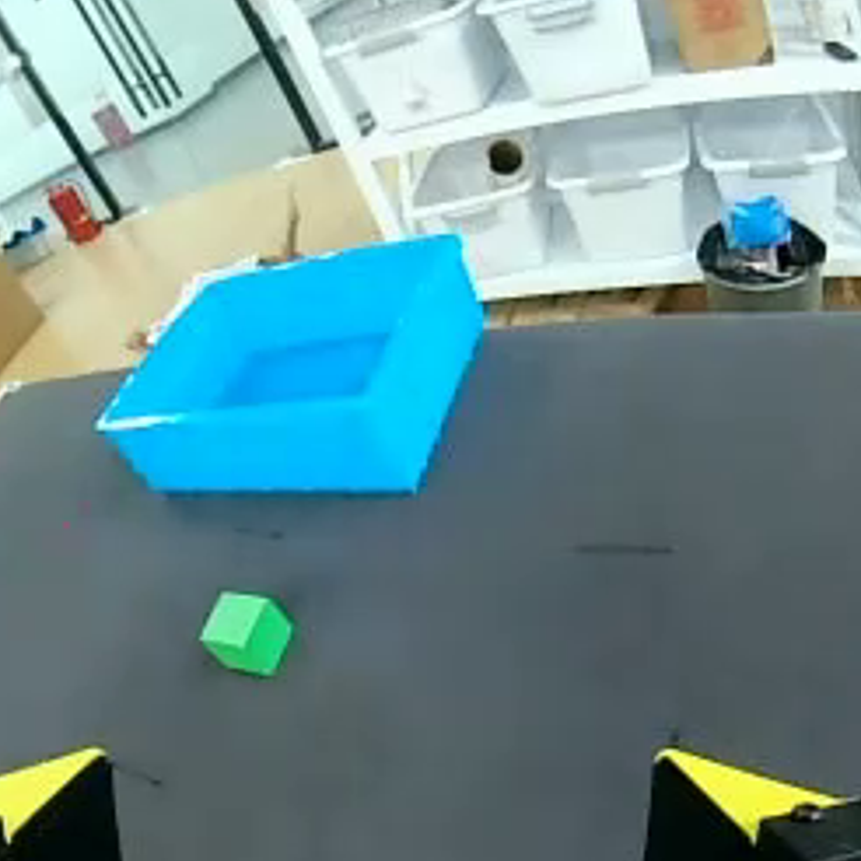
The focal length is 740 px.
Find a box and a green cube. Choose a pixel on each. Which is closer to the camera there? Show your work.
Box: at (306, 376), depth ≈ 54.0 cm
Green cube: at (250, 628), depth ≈ 35.4 cm
Depths: 35.4 < 54.0
Closer to the camera: green cube
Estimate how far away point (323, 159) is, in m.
3.219
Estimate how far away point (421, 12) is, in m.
1.217
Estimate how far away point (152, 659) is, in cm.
40.7
